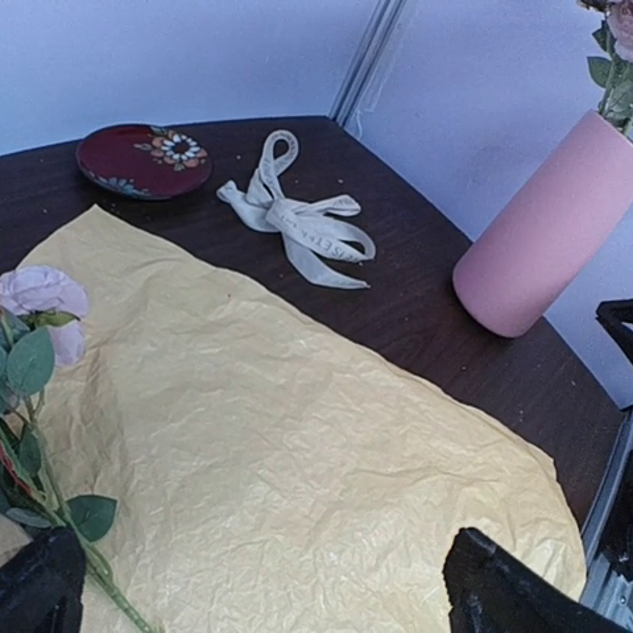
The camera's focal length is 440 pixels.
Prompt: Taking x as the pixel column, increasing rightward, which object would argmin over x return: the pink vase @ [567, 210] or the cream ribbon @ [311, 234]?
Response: the cream ribbon

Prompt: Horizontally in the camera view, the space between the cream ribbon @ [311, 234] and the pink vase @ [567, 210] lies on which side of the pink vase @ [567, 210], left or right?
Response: left

